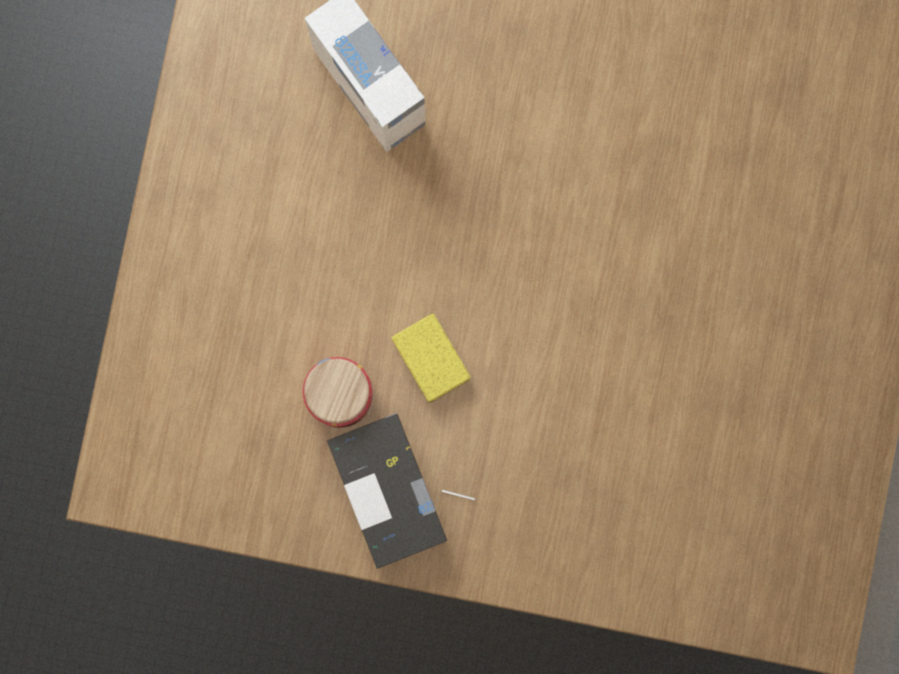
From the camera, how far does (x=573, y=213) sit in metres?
2.871

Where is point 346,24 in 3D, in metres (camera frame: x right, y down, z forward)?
(-0.120, -0.364, 2.685)

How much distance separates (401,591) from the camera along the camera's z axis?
3695mm

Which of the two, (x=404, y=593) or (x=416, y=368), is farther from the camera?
(x=404, y=593)

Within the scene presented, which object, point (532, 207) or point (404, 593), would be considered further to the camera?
point (404, 593)

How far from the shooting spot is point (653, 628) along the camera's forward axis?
2.837 m

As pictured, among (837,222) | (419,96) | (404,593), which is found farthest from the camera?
(404,593)

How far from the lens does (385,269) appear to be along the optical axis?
2866mm

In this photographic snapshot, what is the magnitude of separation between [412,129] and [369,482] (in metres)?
0.438

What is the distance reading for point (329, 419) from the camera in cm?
275.6

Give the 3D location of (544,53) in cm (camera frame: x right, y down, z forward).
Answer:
(11.8, -35.4, 288.5)

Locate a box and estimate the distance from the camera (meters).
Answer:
(366, 71), 2.681 meters

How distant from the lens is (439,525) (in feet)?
9.124

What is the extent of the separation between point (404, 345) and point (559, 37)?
434mm

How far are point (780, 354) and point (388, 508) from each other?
523 millimetres

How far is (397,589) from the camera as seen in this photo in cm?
369.6

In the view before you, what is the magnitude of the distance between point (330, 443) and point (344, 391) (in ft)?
0.237

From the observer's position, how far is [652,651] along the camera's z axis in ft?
12.107
